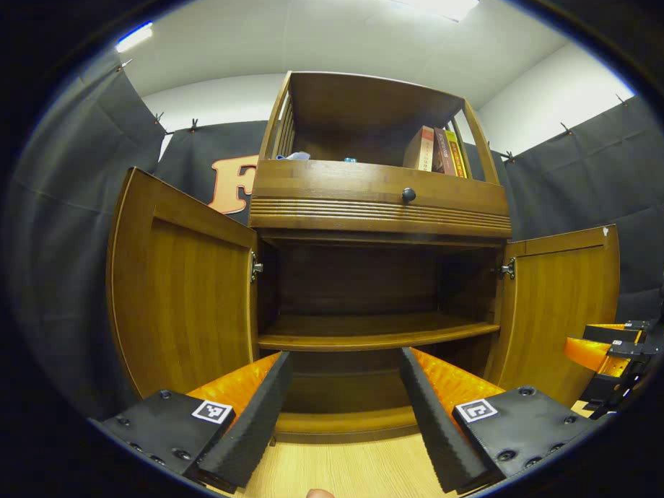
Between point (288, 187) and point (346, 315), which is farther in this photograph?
point (346, 315)

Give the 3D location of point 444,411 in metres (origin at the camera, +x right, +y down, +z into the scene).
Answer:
(0.045, 0.076, 0.063)

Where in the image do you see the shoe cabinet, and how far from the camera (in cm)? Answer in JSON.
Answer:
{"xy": [381, 195], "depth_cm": 39.7}

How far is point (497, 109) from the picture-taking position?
1272mm

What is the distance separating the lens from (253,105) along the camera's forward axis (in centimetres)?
107.5

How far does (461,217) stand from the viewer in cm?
40.4

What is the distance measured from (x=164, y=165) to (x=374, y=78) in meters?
1.005

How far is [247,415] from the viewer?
67mm

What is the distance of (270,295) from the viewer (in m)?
0.548

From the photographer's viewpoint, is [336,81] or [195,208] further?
[336,81]

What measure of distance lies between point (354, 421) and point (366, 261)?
558mm

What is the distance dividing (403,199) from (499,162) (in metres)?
1.243

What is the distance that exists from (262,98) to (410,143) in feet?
3.382

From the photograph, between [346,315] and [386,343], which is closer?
[386,343]

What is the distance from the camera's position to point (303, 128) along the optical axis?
797 millimetres

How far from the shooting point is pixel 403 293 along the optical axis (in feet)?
2.399

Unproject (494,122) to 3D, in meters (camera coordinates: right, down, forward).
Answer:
(1.346, -1.227, 1.303)

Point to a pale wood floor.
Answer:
(345, 469)

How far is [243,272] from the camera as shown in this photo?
1.097 ft
